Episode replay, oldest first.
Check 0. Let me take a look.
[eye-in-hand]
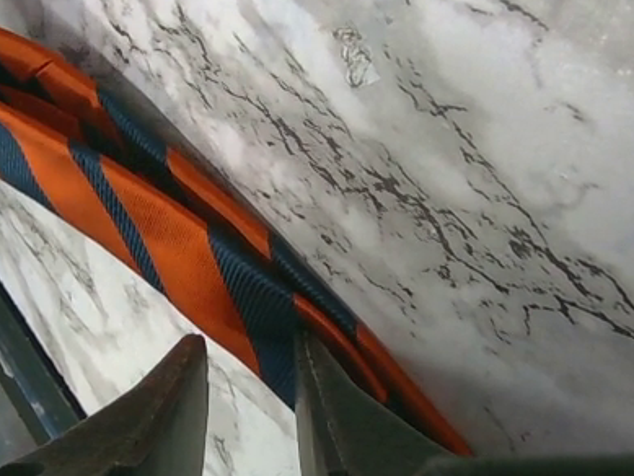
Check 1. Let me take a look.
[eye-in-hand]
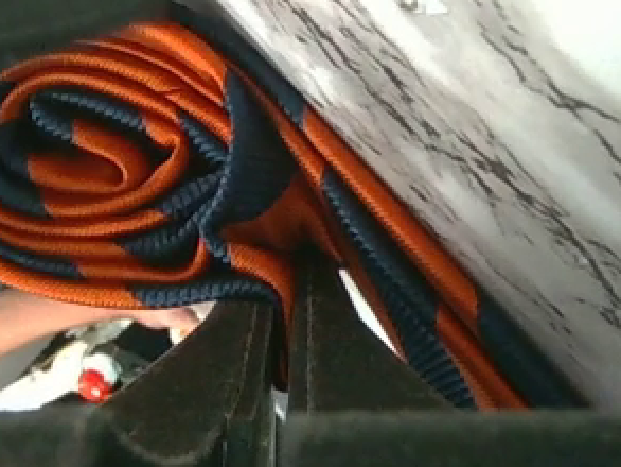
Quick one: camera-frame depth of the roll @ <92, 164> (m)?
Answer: 0.143
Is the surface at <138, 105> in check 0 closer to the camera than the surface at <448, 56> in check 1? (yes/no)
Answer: no
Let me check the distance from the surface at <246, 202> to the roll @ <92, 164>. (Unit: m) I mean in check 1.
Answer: 0.037
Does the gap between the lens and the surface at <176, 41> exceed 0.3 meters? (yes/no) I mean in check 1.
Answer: no
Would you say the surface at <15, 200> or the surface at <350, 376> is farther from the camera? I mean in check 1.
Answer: surface at <15, 200>
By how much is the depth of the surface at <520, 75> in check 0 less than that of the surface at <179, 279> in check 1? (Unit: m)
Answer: 0.035
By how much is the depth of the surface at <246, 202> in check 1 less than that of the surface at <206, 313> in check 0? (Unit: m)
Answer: 0.037
